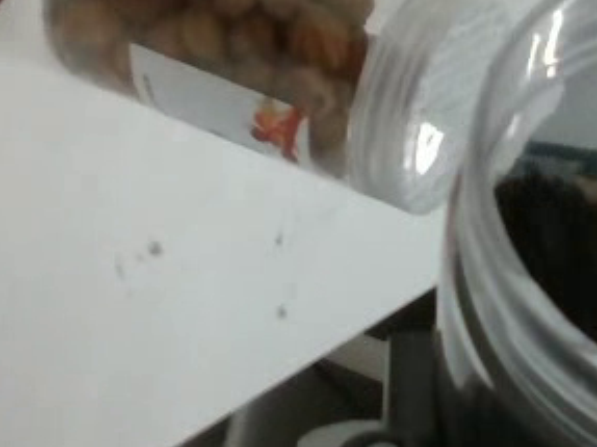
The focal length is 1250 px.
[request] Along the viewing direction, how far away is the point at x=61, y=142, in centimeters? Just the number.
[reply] 40.3
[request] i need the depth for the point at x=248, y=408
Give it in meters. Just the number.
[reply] 1.404
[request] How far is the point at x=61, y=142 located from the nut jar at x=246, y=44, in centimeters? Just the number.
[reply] 8.6
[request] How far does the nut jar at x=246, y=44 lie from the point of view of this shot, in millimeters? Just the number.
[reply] 345
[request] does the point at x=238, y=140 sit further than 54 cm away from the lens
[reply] Nope.
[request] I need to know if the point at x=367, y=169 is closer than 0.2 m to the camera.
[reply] Nope.
